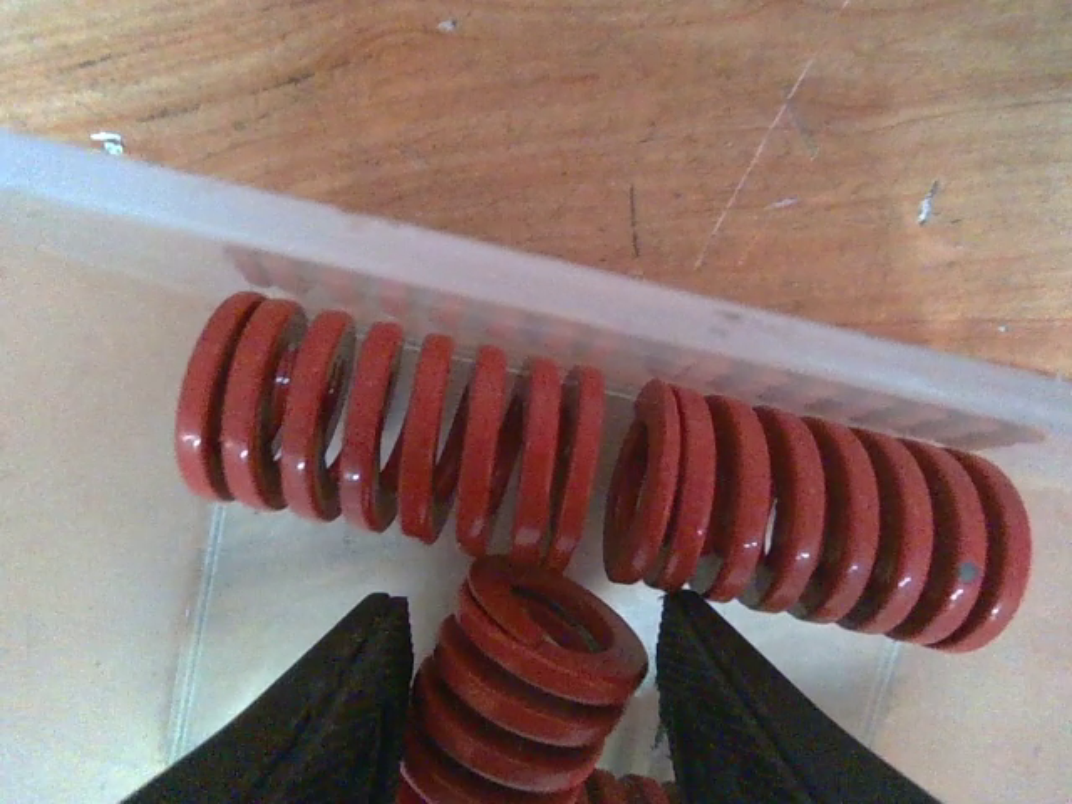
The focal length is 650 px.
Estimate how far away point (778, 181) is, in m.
0.108
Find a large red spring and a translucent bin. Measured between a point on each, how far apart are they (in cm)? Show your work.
Large red spring: at (821, 520), depth ≈ 8.2 cm
Translucent bin: at (158, 607), depth ≈ 11.4 cm
Gap in the image plane ≈ 10.5 cm
Depth gap = 11.4 − 8.2 = 3.2 cm
Straight-line distance = √(gap in the image plane² + depth gap²) = √(10.5² + 3.2²) = 11.0 cm
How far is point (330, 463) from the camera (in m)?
0.086
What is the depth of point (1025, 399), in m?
0.111
